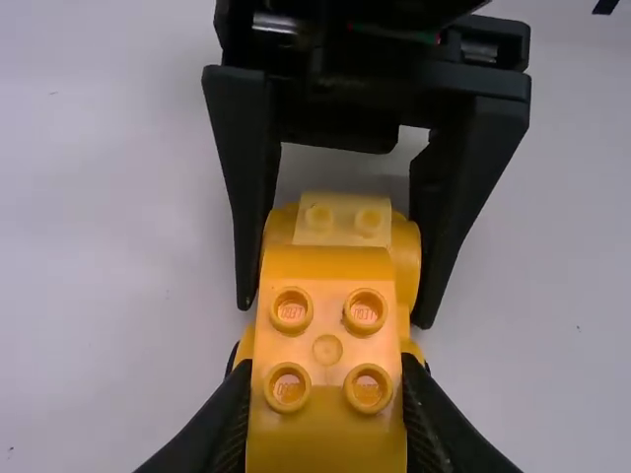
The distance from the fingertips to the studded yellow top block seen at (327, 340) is 15 mm.
